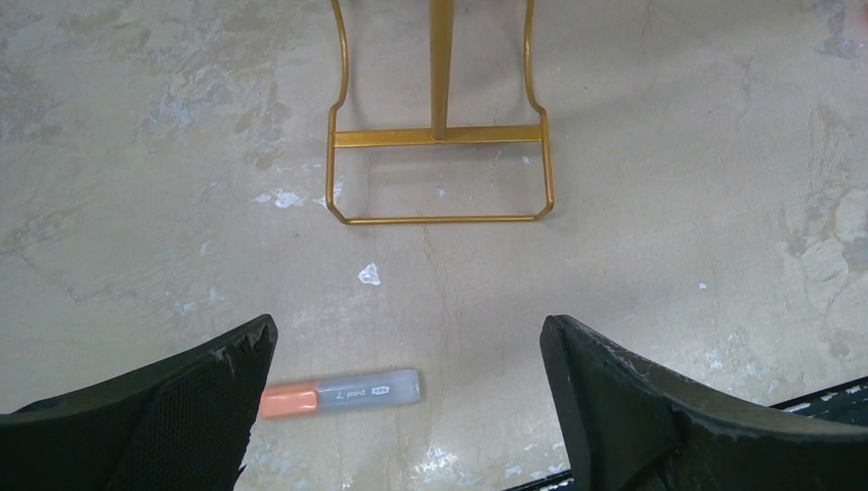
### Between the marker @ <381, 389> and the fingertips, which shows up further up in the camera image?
the fingertips

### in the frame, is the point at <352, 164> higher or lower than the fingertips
higher

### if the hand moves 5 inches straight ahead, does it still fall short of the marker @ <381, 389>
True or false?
false

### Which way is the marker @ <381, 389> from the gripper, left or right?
left

